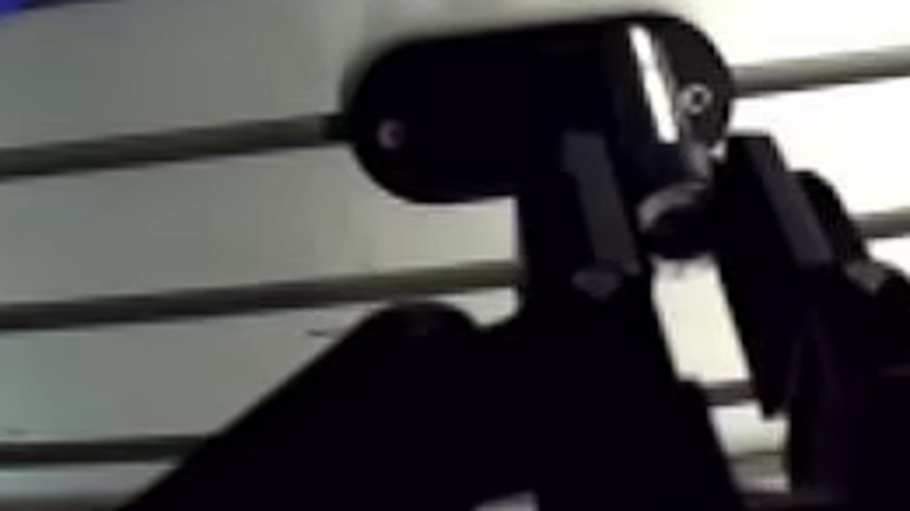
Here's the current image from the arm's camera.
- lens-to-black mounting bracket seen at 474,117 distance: 362 millimetres.
